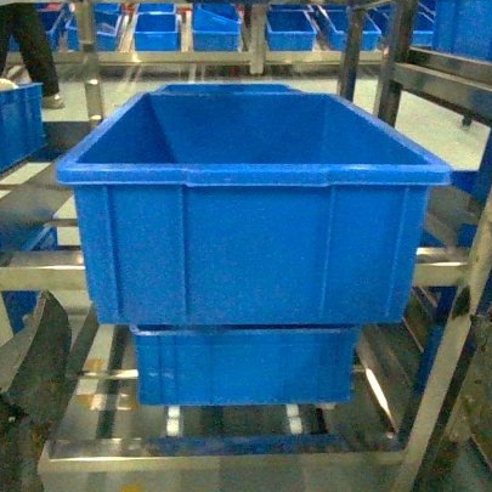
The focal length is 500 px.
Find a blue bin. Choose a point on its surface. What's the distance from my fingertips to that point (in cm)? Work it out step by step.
Where the fingertips would meet: at (278, 322), depth ≈ 10.0 cm
Blue bin: at (254, 214), depth ≈ 46.2 cm
Forward = object depth − fingertip depth = 46.2 − 10.0 = 36.2 cm
Right of the fingertips ≈ 0.9 cm
Down from the fingertips ≈ -2.0 cm
Total distance = √(forward² + right² + down²) = √(36.2² + 0.9² + (-2.0)²) = 36.3 cm
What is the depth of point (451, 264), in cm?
67.7
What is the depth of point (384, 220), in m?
0.469
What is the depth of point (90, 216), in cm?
46.0
